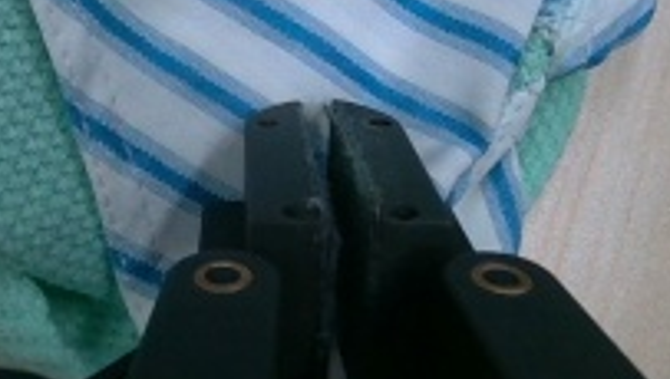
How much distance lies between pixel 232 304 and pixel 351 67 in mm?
45

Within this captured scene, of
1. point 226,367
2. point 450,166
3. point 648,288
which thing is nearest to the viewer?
point 226,367

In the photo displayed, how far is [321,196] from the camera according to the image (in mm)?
80

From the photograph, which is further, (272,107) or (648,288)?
(648,288)

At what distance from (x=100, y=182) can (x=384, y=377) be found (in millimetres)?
42

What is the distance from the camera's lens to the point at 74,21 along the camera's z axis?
0.087 meters

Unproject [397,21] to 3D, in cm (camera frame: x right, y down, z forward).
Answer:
(0.9, -2.4, 10.2)

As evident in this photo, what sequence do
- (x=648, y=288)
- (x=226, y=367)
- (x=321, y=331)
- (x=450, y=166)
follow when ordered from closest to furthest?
(x=226, y=367) < (x=321, y=331) < (x=450, y=166) < (x=648, y=288)

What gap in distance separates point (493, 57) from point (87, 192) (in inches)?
2.33

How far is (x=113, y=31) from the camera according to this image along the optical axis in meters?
0.089

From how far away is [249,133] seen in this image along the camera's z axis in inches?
3.56

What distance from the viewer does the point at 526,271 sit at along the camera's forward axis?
7.2cm

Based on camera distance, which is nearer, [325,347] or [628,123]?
[325,347]

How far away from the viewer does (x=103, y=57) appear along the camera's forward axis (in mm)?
89

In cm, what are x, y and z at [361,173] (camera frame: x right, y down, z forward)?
(0.3, -0.2, 8.2)

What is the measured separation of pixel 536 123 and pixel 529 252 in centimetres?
2.2

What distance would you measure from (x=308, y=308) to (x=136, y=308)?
2.8 centimetres

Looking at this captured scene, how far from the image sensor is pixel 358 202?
0.079 metres

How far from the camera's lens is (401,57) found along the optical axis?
0.102 meters

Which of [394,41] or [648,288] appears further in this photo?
[648,288]

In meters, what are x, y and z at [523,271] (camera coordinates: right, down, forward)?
(0.018, 0.008, 0.072)

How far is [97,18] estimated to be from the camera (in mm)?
88
